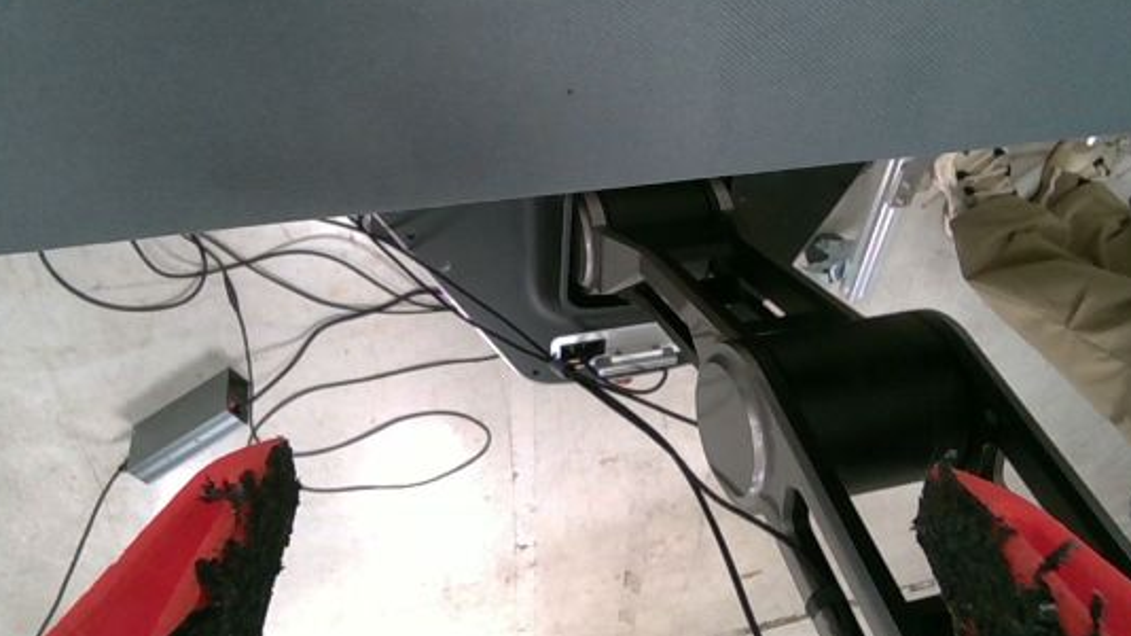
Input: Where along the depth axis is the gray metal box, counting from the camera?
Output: The depth is 1331 mm.
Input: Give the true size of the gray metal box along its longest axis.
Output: 224 mm end to end.
